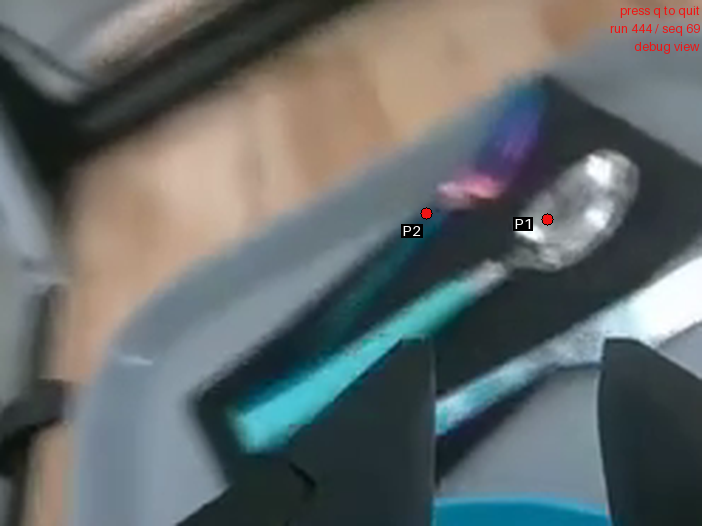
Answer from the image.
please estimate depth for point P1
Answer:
15 inches
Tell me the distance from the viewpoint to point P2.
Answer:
17 inches
